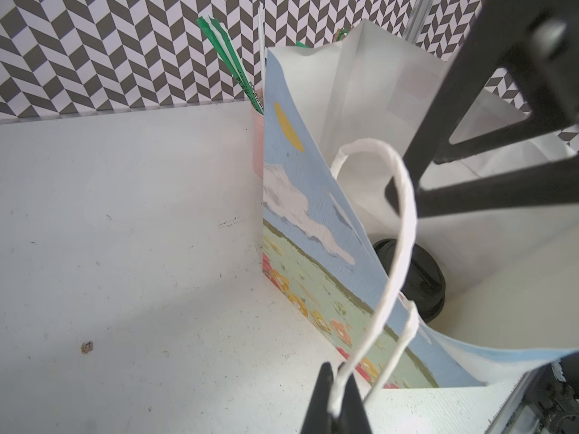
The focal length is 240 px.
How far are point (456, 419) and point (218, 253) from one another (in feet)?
1.262

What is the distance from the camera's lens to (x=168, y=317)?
0.311 m

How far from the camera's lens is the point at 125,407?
259 millimetres

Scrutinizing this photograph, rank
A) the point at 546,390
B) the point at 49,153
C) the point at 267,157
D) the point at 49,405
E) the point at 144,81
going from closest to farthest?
the point at 267,157
the point at 49,405
the point at 546,390
the point at 49,153
the point at 144,81

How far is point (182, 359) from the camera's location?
287 mm

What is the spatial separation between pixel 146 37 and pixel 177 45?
1.81 inches

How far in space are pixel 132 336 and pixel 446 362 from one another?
32.2 centimetres

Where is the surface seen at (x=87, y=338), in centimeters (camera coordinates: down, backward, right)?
(12.5, -29.4, -21.5)

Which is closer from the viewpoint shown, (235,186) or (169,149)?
(235,186)

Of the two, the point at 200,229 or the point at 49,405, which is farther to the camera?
the point at 200,229

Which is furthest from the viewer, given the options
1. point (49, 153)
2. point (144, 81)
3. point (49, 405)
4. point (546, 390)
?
point (144, 81)

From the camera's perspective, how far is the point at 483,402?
0.279 m

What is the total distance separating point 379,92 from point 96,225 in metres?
0.395

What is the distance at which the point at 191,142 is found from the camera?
499 millimetres

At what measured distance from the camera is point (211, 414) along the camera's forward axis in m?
0.258

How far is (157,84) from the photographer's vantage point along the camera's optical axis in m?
0.528

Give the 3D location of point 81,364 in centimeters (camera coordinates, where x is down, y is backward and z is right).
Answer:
(14.4, -28.0, -21.2)

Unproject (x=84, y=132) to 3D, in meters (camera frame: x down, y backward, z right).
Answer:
(-0.126, -0.474, -0.329)

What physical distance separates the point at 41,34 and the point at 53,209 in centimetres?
24.1

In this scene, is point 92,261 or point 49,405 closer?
point 49,405

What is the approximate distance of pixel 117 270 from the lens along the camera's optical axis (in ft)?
1.120

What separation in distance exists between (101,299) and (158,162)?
224 millimetres

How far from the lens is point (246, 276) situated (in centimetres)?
35.1
